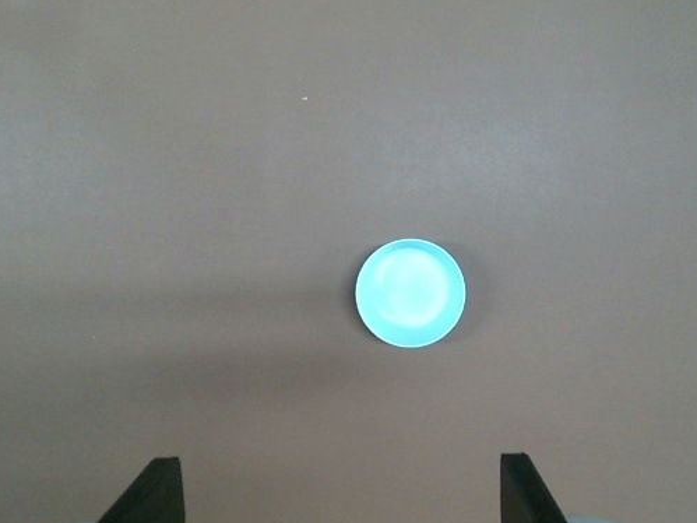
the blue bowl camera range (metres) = 0.62
